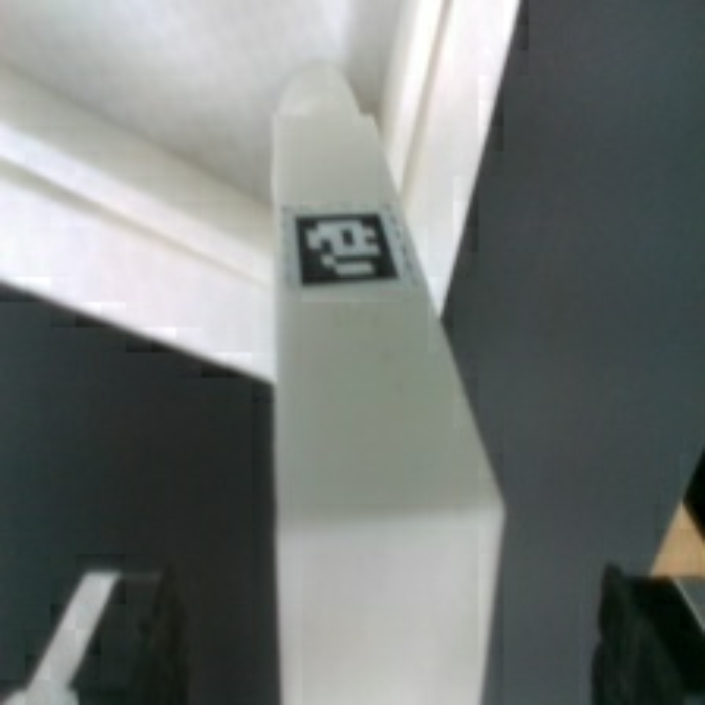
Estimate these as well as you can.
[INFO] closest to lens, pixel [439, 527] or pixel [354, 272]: pixel [439, 527]
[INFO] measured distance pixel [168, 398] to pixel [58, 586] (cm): 8.1
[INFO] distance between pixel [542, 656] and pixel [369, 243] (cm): 24.2
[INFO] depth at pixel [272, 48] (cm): 17.6
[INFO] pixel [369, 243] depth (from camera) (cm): 10.4
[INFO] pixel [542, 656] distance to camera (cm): 29.0
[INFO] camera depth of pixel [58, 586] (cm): 23.4
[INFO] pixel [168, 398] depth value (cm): 21.3
